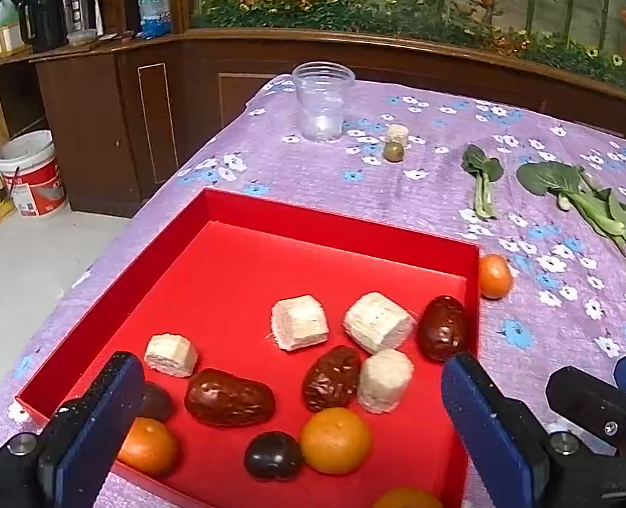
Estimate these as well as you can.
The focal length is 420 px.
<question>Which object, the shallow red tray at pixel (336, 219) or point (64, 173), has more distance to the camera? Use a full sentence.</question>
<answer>In terms of distance to the camera, between the shallow red tray at pixel (336, 219) and point (64, 173) the larger belongs to point (64, 173).</answer>
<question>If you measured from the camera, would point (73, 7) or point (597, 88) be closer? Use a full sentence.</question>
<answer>Looking at point (73, 7) and point (597, 88), what sits nearer the lens is point (597, 88).</answer>
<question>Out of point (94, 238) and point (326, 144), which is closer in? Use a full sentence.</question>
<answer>Looking at point (94, 238) and point (326, 144), what sits nearer the lens is point (326, 144).</answer>
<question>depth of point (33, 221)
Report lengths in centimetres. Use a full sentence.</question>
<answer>Seen from the camera, point (33, 221) lies at a depth of 158.5 centimetres.</answer>
